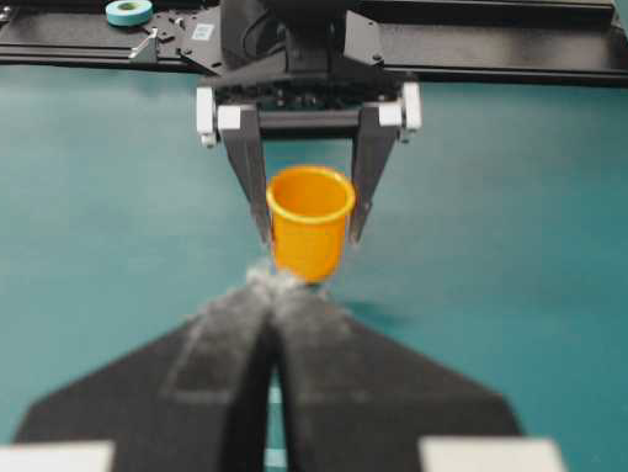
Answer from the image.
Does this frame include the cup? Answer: yep
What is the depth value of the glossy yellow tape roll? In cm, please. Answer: not visible
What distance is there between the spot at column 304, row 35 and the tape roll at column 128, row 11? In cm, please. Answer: 49.4 centimetres
